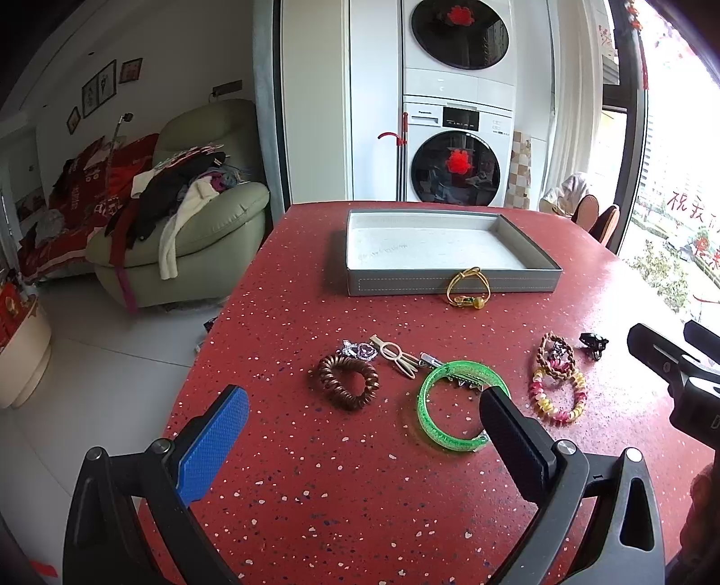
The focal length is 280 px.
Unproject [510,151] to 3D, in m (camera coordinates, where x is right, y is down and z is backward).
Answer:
(0.797, -0.842, -1.167)

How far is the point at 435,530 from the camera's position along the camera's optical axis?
0.421 feet

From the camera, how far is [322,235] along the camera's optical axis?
473 millimetres

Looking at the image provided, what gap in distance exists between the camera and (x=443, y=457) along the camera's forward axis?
0.170 meters

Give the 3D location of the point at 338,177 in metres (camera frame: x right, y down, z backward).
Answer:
(-0.105, -0.557, -1.099)

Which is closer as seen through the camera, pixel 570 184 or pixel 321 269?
pixel 321 269

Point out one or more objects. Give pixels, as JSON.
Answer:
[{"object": "translucent green plastic bangle", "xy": [464, 405]}]

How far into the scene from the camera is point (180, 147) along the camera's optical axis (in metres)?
1.180

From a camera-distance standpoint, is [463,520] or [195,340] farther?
[195,340]

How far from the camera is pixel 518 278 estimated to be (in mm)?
307

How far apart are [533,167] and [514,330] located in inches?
64.67

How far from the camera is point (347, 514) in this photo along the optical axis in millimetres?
141

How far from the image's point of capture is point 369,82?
1045mm

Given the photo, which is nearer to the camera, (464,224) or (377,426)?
(377,426)

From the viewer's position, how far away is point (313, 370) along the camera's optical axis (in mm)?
240

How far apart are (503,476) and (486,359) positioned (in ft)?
0.379

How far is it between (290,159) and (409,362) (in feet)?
3.691

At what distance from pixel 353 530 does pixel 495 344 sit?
0.211 metres
